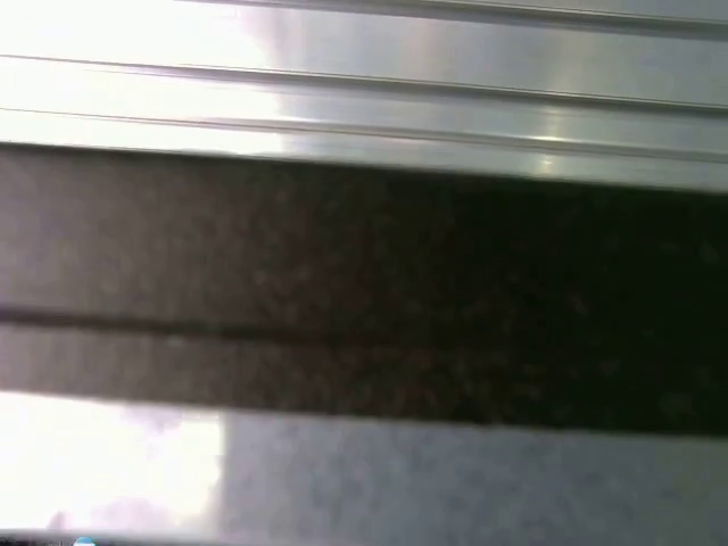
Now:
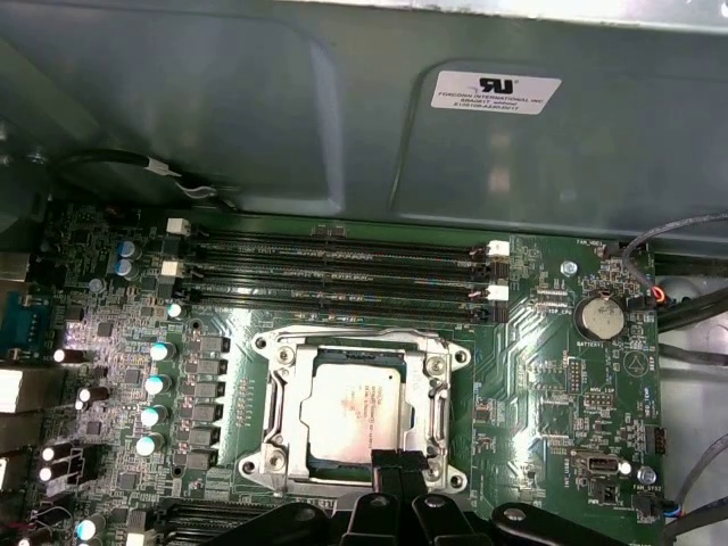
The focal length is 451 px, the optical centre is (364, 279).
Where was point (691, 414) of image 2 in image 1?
out of view
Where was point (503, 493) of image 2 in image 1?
out of view
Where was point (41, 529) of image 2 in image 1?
out of view
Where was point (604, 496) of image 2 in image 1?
out of view
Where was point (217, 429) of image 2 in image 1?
out of view
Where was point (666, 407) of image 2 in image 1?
out of view
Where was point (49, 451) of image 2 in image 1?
out of view
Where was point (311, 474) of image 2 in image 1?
out of view
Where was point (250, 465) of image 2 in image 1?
out of view
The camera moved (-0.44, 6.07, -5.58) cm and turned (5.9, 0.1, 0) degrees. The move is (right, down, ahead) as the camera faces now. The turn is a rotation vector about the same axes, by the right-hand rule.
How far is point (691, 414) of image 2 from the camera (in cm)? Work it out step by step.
Same point in image 1: out of view, so can't triangulate
Depth by eye ~ 22.4 cm
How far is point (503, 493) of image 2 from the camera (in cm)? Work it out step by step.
Same point in image 1: out of view, so can't triangulate
Depth by eye ~ 20.3 cm
